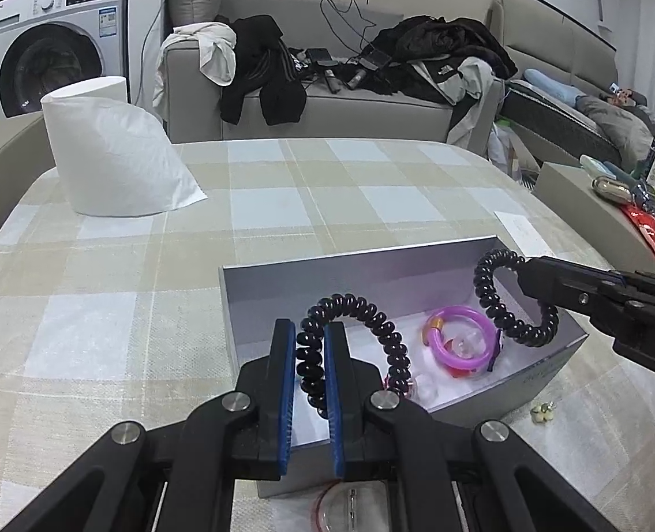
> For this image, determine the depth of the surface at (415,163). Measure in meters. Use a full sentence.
The surface at (415,163) is at a depth of 0.48 m.
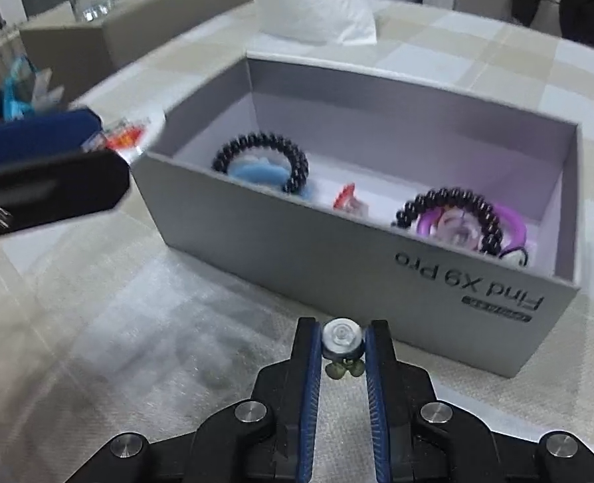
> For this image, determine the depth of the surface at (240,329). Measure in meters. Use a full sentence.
The surface at (240,329) is at a depth of 0.17 m.
